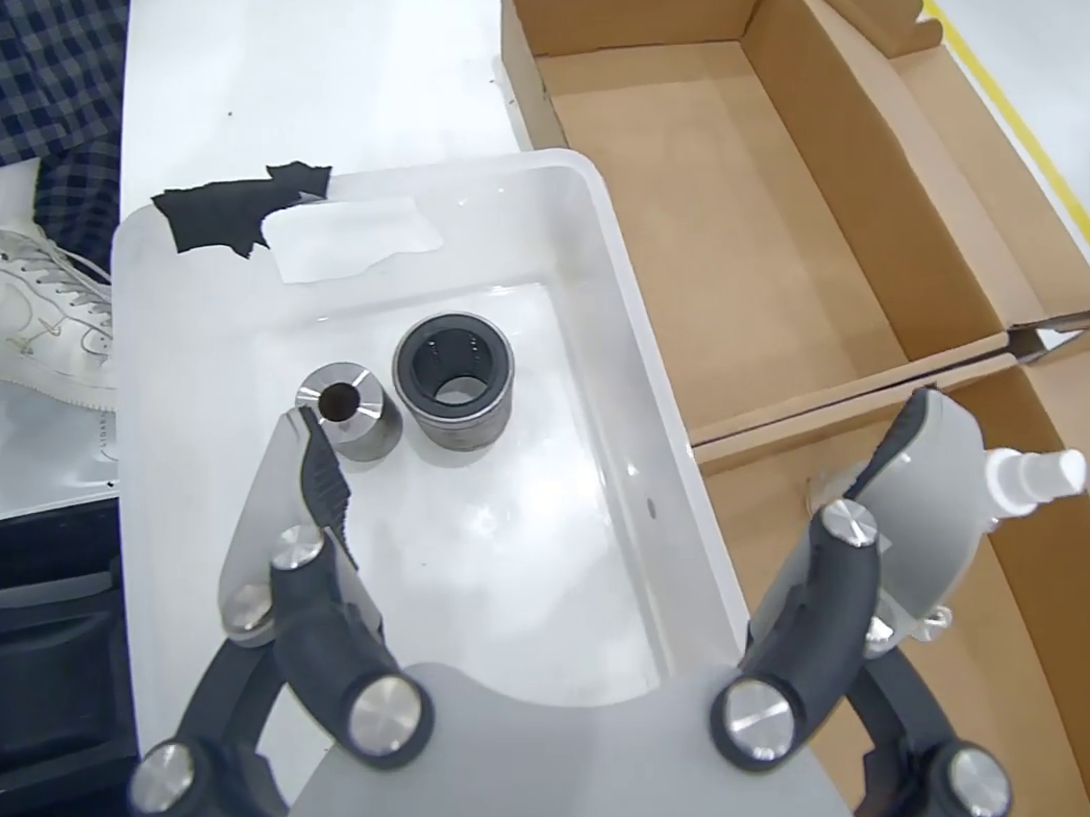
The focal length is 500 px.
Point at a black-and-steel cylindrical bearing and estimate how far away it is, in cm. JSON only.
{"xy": [451, 366], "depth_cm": 25.3}
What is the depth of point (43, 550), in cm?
45.6
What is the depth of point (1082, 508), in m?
0.249
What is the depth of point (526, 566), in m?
0.261
